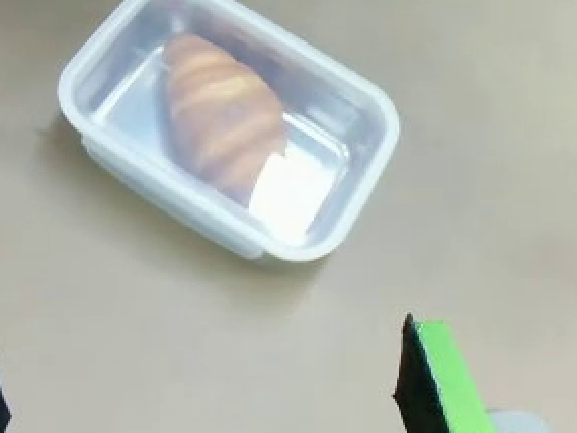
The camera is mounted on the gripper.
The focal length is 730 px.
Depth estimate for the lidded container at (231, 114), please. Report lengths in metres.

0.45

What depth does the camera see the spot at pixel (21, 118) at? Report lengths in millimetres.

457

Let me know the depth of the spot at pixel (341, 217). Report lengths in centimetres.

44

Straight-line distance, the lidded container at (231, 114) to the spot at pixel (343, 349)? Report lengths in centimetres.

16

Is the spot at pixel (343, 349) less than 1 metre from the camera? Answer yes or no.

yes

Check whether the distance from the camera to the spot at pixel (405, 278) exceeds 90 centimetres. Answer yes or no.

no

